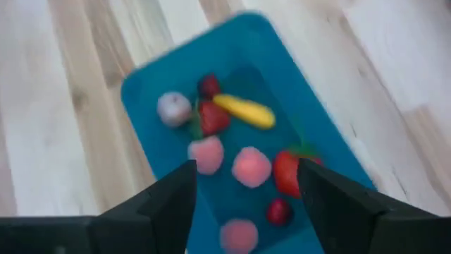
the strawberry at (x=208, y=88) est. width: 0.021 meters
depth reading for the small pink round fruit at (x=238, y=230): 0.187 meters
